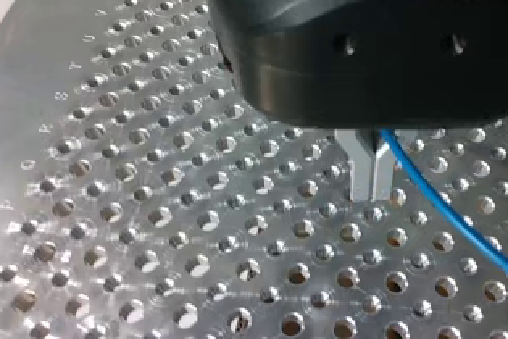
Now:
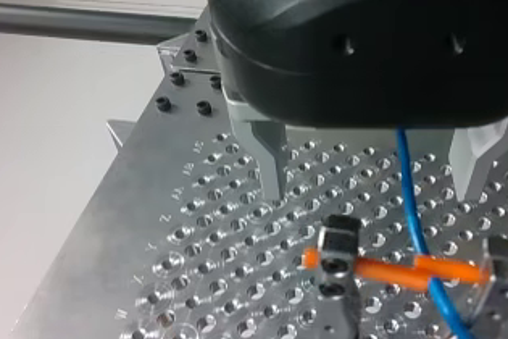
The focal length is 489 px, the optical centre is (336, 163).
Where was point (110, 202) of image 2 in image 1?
out of view
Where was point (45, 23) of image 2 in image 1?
out of view
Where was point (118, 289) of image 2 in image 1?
out of view
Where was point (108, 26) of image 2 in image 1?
out of view
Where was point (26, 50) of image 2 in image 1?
out of view
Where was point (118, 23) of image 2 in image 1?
out of view
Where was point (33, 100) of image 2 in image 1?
out of view
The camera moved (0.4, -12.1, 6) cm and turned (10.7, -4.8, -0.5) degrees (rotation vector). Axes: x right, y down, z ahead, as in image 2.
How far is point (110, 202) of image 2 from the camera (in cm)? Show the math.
Match in image 1: out of view, so can't triangulate
Depth by eye ≈ 29.2 cm
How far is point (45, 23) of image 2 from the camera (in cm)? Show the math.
Match in image 1: out of view, so can't triangulate
Depth by eye ≈ 49.2 cm
